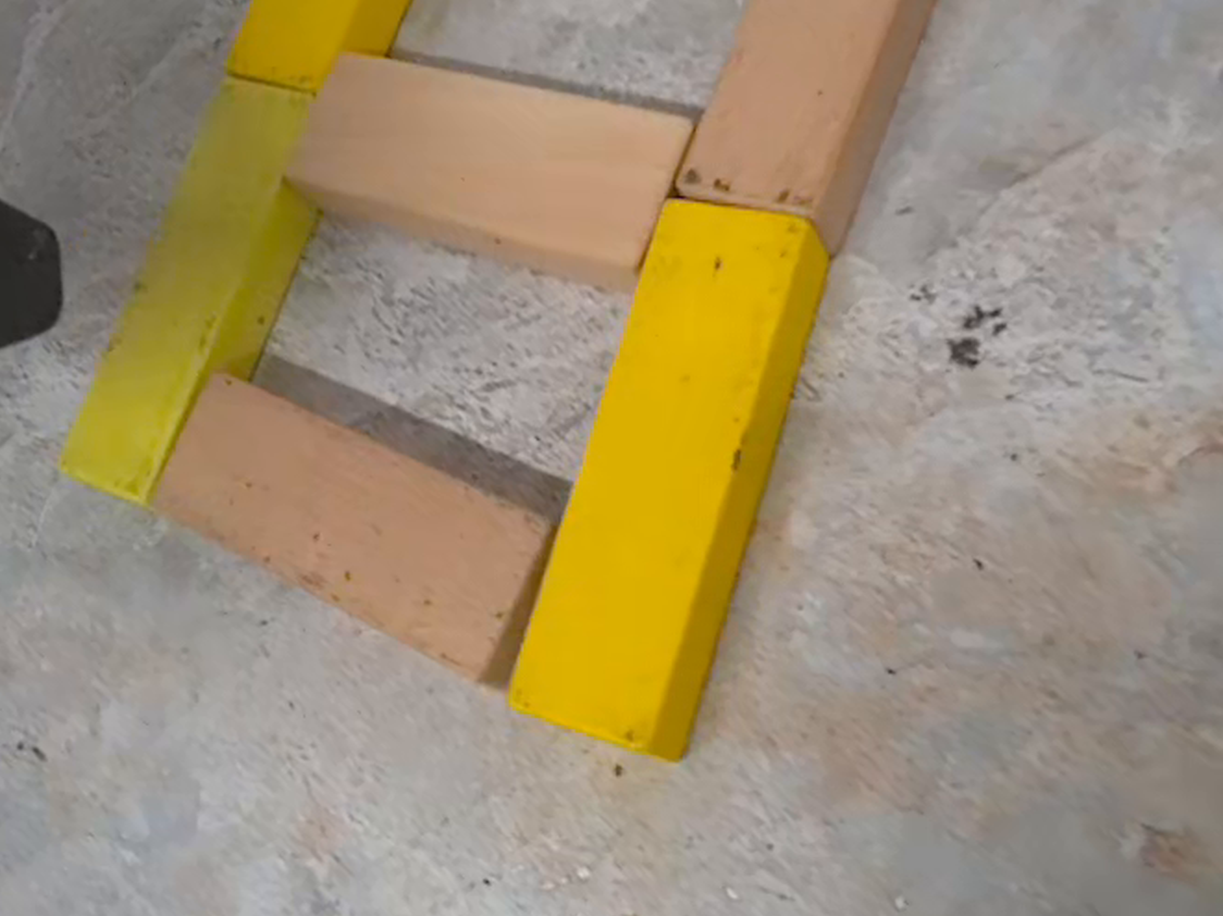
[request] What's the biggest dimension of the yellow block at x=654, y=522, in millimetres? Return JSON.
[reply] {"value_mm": 90}
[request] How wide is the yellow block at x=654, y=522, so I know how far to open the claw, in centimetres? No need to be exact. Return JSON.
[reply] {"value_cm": 3}
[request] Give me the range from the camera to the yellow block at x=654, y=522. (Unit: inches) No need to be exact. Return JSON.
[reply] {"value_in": 8}
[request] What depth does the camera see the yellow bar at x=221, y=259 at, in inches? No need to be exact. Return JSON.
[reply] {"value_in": 11}
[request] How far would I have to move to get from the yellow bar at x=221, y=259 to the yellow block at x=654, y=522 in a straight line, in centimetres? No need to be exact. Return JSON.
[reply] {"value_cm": 12}
